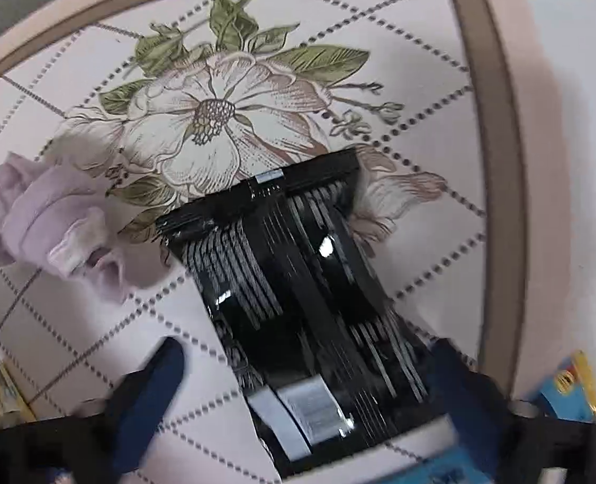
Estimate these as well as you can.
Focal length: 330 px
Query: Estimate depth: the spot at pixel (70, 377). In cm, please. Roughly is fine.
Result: 14 centimeters or so.
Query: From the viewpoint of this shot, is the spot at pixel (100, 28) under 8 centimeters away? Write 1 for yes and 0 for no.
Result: 0
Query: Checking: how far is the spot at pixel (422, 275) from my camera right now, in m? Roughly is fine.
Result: The spot at pixel (422, 275) sits about 0.12 meters away.
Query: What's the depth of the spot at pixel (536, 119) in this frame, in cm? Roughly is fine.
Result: That's 11 centimeters.
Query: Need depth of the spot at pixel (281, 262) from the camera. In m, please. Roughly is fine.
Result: Maybe 0.11 meters.
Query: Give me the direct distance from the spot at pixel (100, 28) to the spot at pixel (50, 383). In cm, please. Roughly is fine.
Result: Around 21 centimeters, point to point.
